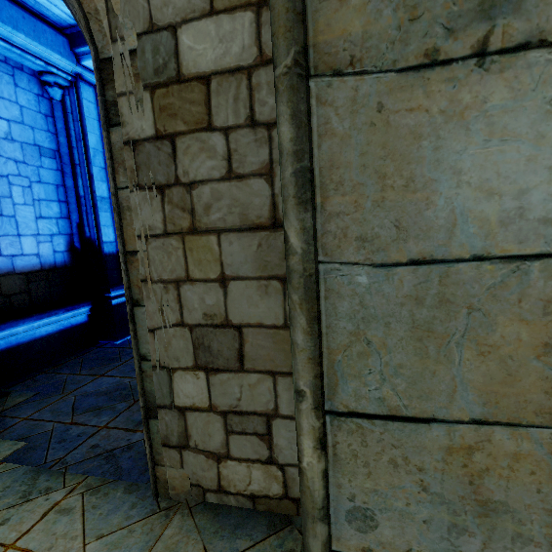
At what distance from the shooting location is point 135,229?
235cm

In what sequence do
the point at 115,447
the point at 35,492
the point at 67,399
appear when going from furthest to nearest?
the point at 67,399 > the point at 115,447 > the point at 35,492

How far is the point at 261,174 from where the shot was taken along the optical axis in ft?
6.66

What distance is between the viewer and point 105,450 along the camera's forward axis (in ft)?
10.9

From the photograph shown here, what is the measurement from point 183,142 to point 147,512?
9.40 ft

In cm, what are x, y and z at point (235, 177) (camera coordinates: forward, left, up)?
(207, 26, 65)

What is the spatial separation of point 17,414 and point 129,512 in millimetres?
2771

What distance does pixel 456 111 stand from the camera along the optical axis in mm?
807

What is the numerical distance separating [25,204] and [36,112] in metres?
1.85

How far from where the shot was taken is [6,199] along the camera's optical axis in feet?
18.5

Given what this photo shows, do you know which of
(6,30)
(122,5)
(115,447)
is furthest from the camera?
(6,30)

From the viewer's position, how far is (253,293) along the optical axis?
216cm

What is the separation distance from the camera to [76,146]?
6.75m

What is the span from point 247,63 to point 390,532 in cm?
243

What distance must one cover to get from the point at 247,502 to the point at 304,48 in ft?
9.47

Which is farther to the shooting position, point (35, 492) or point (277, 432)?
point (35, 492)

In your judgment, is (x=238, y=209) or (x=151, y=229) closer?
(x=238, y=209)

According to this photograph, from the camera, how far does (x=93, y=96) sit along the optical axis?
7.03 metres

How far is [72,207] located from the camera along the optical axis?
6802 millimetres

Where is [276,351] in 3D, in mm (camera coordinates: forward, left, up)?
(2185, -6, -530)

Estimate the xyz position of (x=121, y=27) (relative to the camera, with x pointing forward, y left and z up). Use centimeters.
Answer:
(214, 104, 167)

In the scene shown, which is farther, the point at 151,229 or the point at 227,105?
the point at 151,229

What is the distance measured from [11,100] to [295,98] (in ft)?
24.1
